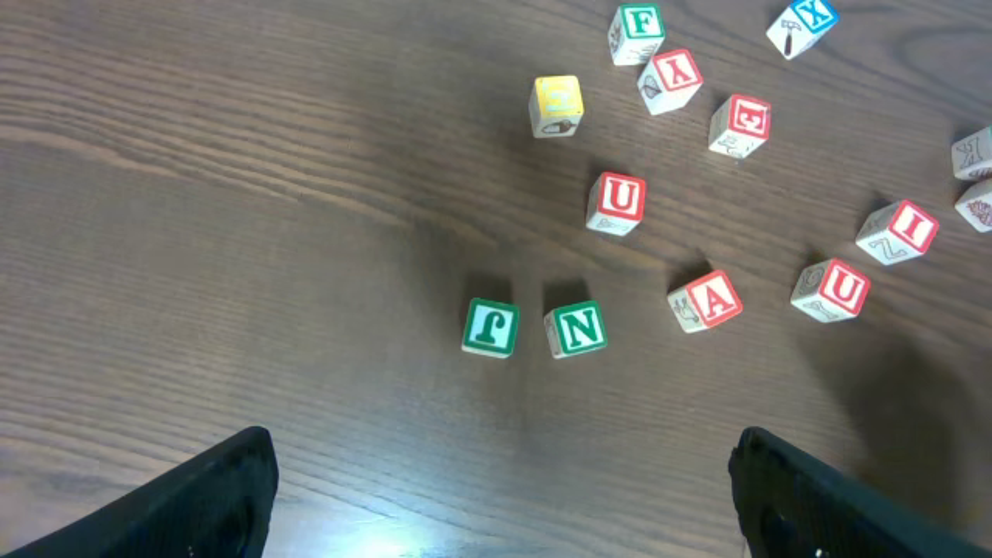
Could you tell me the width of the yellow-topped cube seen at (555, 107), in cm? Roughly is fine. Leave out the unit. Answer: 4
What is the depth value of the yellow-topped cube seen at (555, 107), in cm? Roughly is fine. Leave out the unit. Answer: 34
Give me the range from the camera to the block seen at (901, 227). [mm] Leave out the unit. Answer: 344
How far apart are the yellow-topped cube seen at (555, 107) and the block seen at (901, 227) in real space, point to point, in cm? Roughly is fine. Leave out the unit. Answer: 25
